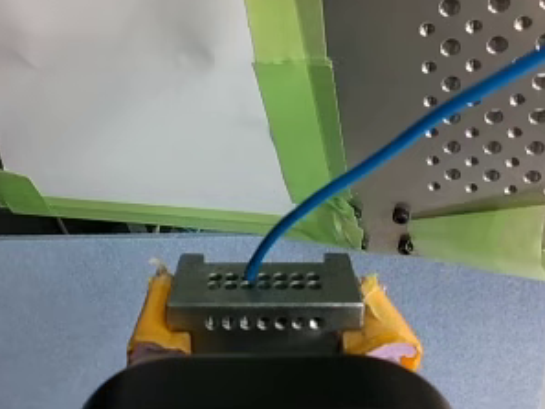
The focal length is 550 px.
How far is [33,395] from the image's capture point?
0.62 m

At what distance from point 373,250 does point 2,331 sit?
0.41 metres

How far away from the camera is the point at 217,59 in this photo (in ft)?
1.02

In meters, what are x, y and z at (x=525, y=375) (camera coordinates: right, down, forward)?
(0.209, 0.141, 0.462)

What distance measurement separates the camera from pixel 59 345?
21.95 inches

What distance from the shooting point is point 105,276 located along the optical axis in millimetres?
488

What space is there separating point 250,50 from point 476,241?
0.18m

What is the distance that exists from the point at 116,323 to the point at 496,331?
33.4 centimetres

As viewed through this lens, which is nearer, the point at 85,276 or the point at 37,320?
the point at 85,276

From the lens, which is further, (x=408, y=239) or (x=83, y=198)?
(x=83, y=198)

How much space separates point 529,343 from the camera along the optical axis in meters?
0.44

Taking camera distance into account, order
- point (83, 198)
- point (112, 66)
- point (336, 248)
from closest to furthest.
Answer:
point (112, 66) → point (336, 248) → point (83, 198)

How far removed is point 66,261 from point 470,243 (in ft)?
1.12

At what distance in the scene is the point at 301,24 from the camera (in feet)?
0.91

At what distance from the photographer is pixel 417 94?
28.7 cm

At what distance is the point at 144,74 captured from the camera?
34.0 centimetres

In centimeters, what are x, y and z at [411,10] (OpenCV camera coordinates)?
(6.3, -8.8, 25.7)

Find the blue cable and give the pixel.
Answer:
(413, 131)
